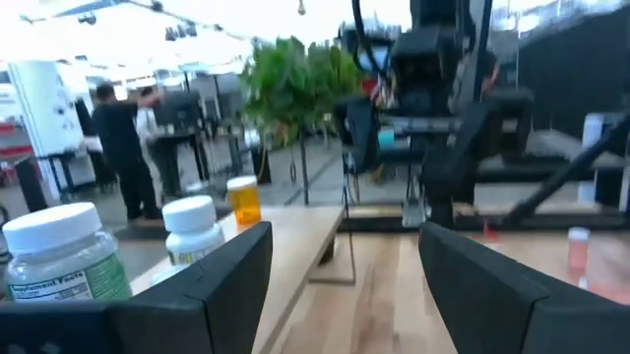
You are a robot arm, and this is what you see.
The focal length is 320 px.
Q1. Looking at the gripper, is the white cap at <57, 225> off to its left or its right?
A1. Left.

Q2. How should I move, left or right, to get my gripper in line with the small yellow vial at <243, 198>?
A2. Left.

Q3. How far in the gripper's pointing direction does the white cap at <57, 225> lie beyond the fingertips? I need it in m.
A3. 0.079 meters.

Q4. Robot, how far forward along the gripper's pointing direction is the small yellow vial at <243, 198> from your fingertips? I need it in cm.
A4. 34.6 centimeters.

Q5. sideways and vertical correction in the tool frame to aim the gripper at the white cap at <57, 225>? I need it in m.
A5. Left: 0.174 meters, then down: 0.039 meters.

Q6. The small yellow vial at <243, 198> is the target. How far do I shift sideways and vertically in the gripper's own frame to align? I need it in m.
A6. Left: 0.123 meters, then down: 0.135 meters.

